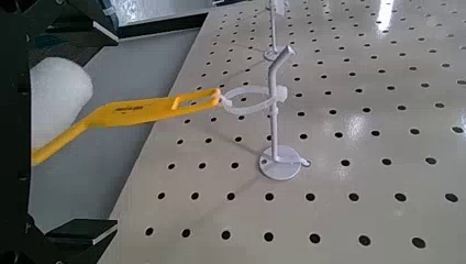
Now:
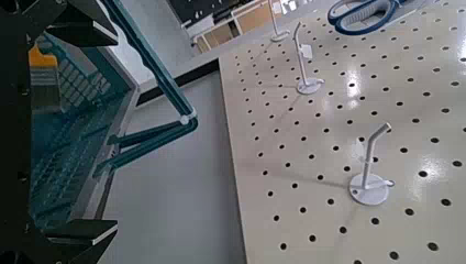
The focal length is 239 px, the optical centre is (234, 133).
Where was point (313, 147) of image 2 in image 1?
[248, 110]
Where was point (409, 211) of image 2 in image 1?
[310, 196]
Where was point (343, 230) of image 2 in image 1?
[231, 196]
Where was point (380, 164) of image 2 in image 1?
[306, 142]
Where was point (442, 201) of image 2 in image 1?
[350, 195]
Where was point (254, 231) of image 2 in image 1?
[142, 173]
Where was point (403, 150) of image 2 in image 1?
[338, 134]
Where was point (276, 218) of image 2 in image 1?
[171, 166]
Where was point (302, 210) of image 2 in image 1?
[201, 166]
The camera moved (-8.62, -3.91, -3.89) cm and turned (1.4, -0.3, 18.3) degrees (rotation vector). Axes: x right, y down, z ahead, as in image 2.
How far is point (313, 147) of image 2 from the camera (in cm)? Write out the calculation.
In image 1: (248, 110)
Lens distortion: small
Corrected for the turn = (248, 110) rotated by (-1.4, 0.3, -18.3) degrees = (242, 112)
Shift in x = 242 − 313 = -71 px
Pixels from centre = 242 − 234 = 8 px
Depth = (focal length × move right − pixels from centre × move ahead) ÷ shift = (239 × (-8.62) − 8 × (-3.89)) ÷ (-71) = (-2060.18 − (-31.12)) ÷ (-71) = -2029.06 ÷ (-71) = 28.6 cm
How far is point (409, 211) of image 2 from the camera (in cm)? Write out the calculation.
In image 1: (310, 196)
Lens distortion: small
Corrected for the turn = (310, 196) rotated by (-1.4, 0.3, -18.3) degrees = (329, 175)
Shift in x = 329 − 409 = -80 px
Pixels from centre = 329 − 234 = 95 px
Depth = (focal length × move right − pixels from centre × move ahead) ÷ shift = (239 × (-8.62) − 95 × (-3.89)) ÷ (-80) = (-2060.18 − (-369.55)) ÷ (-80) = -1690.63 ÷ (-80) = 21.1 cm
